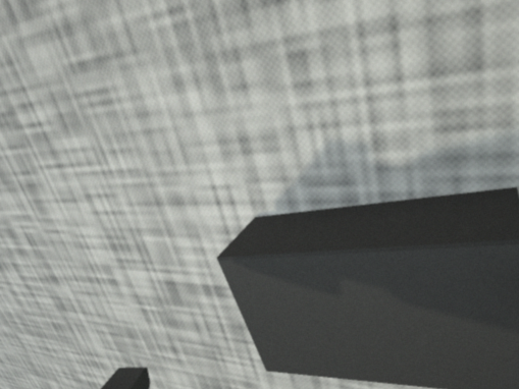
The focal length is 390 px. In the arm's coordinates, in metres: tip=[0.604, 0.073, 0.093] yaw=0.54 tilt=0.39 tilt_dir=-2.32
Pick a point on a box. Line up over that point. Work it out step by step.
Box: at (396, 293)
Spot straight below the gripper: (374, 296)
Offset right in the picture ≈ 0.006 m
Offset up in the picture ≈ 0.002 m
Picture right, in the arm's axes = (cos(yaw), sin(yaw)) = (cos(0.54), sin(0.54)) = (0.858, 0.514)
Picture up, in the arm's axes = (-sin(yaw), cos(yaw)) = (-0.514, 0.858)
Move = offset right × picture right + offset up × picture up = 0.006 × (0.858, 0.514) + 0.002 × (-0.514, 0.858) = (0.004, 0.005) m
Goal = tip + move = (0.604, 0.073) + (0.004, 0.005) = (0.608, 0.078) m
Distance to move = √(0.004² + 0.005²) = 0.006 m
Lined up to begin with (within 0.02 m)? 0.006 < 0.02, so yes
